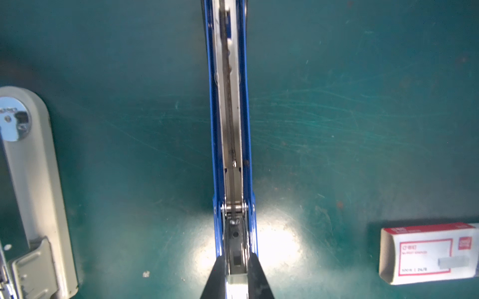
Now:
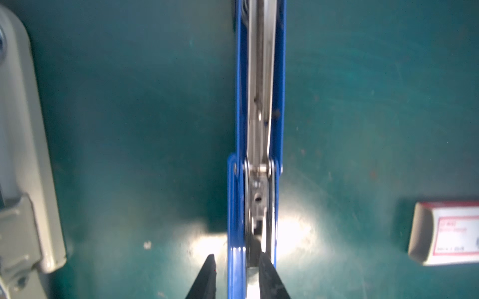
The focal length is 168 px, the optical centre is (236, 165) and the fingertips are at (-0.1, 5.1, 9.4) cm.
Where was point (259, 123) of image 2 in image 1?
[234, 170]
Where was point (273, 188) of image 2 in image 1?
[247, 226]
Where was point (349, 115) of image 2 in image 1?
[314, 156]
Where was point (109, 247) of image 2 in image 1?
[113, 277]
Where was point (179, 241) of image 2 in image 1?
[173, 270]
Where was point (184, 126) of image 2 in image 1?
[174, 173]
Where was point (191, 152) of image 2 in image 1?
[181, 194]
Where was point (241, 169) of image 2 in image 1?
[219, 210]
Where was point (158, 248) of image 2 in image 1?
[155, 277]
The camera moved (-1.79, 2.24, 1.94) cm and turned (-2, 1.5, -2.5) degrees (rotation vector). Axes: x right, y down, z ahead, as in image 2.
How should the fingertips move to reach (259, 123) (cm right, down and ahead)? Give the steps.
Same point in image 1: (234, 170)
Lens distortion: small, but non-square pixels can throw off triangulation
Estimated depth ≈ 9.0 cm
Right of the camera ≈ 1.3 cm
Down from the camera ≈ -2.1 cm
From the fingertips = (right, down, depth) - fingertips = (1.3, -2.1, 9.0) - (-0.1, 5.1, 9.4) = (1.4, -7.2, -0.4) cm
Between the fingers? no
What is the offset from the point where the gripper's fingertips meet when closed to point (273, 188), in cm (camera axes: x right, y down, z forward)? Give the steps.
Same point in image 1: (247, 226)
Lens distortion: small
Without the rotation = (247, 226) rotated by (2, -1.5, 2.5) degrees = (240, 220)
Parallax in x = 240 - 273 = -33 px
Pixels from centre = 240 - 236 = 4 px
Depth = (focal length × move right - pixels from centre × move ahead) / parallax = (168 × (-1.79) - 4 × 1.94) / (-33) = (-300.72 - 7.76) / (-33) = -308.48 / (-33) = 9.3 cm
Right of the camera = (x - centre x) × depth / focal length = (273 - 236) × 9.3 / 168 = 2.0 cm
Down from the camera = (y - centre y) × depth / focal length = (188 - 165) × 9.3 / 168 = 1.3 cm
From the fingertips = (right, down, depth) - fingertips = (2.0, 1.3, 9.3) - (-0.1, 5.1, 9.4) = (2.1, -3.8, -0.1) cm
Between the fingers? no
